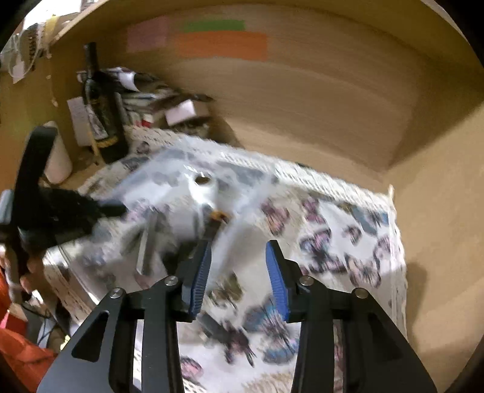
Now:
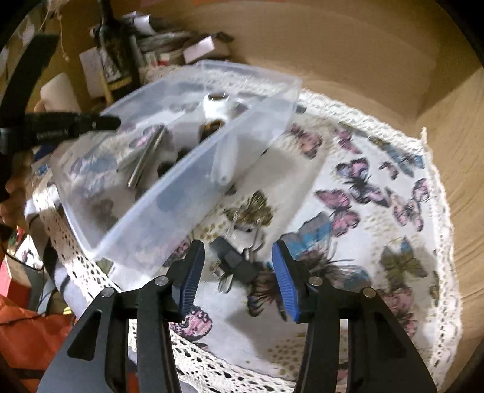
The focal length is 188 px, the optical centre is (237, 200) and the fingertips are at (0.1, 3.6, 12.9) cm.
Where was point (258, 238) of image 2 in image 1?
[231, 312]
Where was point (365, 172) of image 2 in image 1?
[326, 243]
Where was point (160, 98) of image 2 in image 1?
[147, 171]
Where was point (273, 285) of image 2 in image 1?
[243, 344]
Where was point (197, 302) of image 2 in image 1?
[189, 354]
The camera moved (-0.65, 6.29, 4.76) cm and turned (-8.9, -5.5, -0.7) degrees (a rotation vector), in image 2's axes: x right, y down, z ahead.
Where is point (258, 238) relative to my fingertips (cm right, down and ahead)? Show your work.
Match in image 1: (231, 312)
Lens distortion: too large to triangulate
Depth by eye ≈ 15.2 cm
Right of the camera = (x - centre x) × depth / focal length = (258 - 237) × 15.2 / 188 = 1.7 cm
Down from the camera = (y - centre y) × depth / focal length = (238 - 200) × 15.2 / 188 = 3.1 cm
From the fingertips = (right, down, depth) - fingertips = (1.7, 3.1, 15.2) - (0.1, 3.6, 12.9) = (1.6, -0.5, 2.3) cm
Between the fingers? no
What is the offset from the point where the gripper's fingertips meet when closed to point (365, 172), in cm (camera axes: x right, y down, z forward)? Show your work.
Match in image 1: (326, 243)
Lens distortion: too large to triangulate
Depth by eye ≈ 19.8 cm
Right of the camera ≈ 16.5 cm
Down from the camera ≈ -3.7 cm
From the fingertips = (right, down, depth) - fingertips = (16.5, -3.7, 19.8) - (0.1, 3.6, 12.9) = (16.4, -7.3, 6.9) cm
Between the fingers? no
